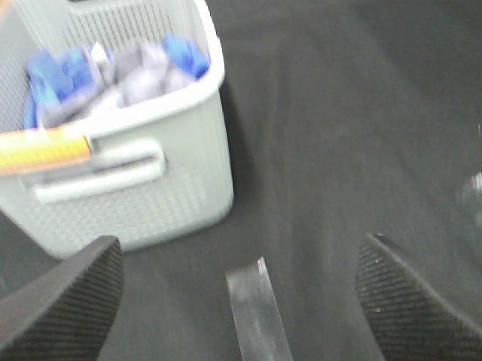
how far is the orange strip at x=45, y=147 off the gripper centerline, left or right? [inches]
Left by 5.6 inches

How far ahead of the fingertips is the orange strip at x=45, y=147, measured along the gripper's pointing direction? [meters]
0.167 meters

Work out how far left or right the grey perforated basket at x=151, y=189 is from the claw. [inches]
Left by 3.2 inches

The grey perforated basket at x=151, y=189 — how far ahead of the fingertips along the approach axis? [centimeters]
22.6 centimeters

